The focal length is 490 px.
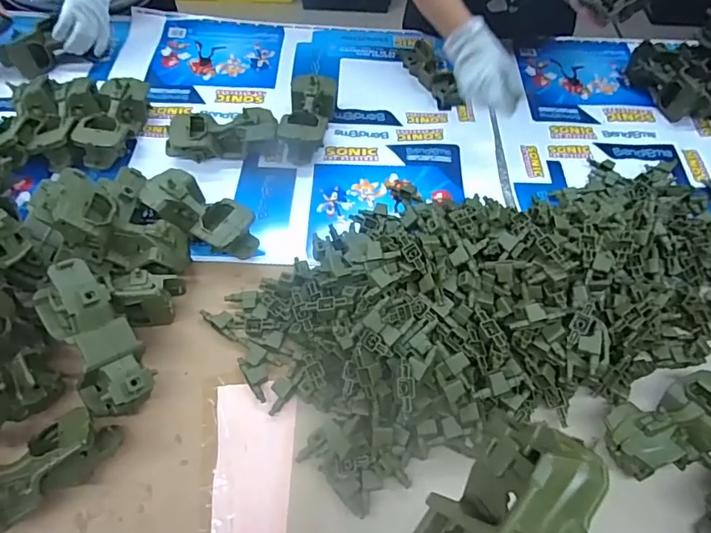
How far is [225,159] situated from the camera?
2.706 ft

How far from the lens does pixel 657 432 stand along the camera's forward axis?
21.42 inches

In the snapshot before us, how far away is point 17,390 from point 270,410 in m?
0.28

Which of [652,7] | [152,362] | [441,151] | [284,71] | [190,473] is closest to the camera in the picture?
[190,473]

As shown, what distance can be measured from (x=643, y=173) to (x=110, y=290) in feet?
2.66

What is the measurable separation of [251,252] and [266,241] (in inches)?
1.79

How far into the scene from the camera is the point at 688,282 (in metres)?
0.70

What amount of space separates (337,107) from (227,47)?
0.27 m

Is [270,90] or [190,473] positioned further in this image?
[270,90]

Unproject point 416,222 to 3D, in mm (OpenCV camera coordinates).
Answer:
(88, -64, 710)

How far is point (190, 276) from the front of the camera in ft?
2.35

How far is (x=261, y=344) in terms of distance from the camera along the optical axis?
0.65m

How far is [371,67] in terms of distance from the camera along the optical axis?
0.95 meters

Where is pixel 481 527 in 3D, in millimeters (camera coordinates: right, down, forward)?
(54, 112, 210)

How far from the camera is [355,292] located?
624 mm

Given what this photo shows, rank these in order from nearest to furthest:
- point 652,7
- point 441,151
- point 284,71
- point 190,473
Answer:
1. point 190,473
2. point 441,151
3. point 284,71
4. point 652,7

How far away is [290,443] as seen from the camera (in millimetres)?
595

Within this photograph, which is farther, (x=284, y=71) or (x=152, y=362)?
(x=284, y=71)

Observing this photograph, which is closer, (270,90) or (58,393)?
(58,393)

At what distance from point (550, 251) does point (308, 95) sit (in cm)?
46.7

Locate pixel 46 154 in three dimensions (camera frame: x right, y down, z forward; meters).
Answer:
(-0.479, -0.173, 0.764)

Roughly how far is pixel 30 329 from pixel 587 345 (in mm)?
678

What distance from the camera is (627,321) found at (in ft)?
2.00
